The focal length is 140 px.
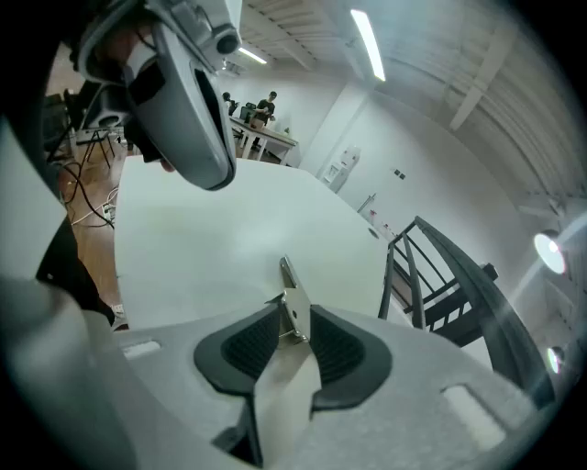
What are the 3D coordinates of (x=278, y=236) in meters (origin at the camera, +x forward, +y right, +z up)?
(0.284, -0.035, -0.001)

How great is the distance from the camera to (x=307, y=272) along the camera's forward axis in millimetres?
253

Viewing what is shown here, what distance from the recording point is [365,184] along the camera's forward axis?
95.17 inches

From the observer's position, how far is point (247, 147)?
1387mm

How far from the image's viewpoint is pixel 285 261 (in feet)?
0.793

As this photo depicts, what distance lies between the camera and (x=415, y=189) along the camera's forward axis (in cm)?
190.0

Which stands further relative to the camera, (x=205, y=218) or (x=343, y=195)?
(x=343, y=195)

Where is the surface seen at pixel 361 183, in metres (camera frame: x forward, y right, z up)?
(2.450, 1.296, 1.023)

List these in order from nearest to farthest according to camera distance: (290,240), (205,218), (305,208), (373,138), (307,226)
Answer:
(205,218)
(290,240)
(307,226)
(305,208)
(373,138)

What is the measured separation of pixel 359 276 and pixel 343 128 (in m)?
3.017

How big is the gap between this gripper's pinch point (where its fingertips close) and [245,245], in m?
0.150

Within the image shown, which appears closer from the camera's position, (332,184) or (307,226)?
(307,226)

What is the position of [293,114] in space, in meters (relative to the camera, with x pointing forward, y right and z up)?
(2.846, -0.031, 3.075)

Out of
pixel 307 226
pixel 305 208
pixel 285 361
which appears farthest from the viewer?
pixel 305 208

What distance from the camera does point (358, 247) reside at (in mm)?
415

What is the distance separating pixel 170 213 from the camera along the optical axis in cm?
19.1

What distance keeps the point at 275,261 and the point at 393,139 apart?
3.024 meters

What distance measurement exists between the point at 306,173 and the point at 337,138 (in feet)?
7.971

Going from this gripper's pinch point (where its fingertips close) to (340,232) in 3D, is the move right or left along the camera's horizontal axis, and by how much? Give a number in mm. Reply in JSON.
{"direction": "right", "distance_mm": 151}

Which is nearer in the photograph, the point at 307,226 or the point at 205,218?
the point at 205,218

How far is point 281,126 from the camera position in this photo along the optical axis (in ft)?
10.289

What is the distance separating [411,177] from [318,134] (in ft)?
6.595

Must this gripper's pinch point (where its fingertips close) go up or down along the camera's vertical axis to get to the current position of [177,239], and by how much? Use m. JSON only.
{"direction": "up", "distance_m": 0.048}

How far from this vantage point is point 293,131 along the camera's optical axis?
299.7 centimetres

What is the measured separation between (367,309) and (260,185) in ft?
1.359

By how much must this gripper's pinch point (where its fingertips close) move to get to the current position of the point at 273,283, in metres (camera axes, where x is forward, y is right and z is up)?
(0.099, -0.026, -0.020)

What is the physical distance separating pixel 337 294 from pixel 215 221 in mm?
263
